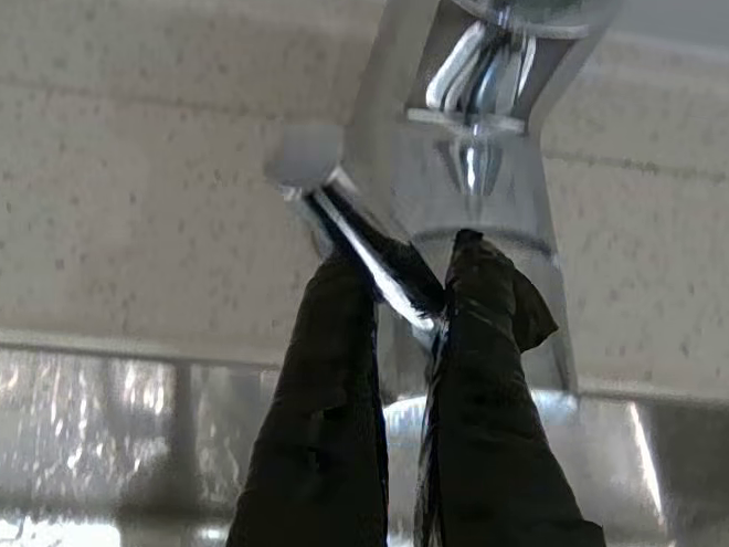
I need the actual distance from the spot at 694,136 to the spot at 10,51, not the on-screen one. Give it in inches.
approx. 10.4 inches
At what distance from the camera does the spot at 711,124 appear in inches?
approx. 12.1 inches
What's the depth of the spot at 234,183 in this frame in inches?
approx. 10.0 inches
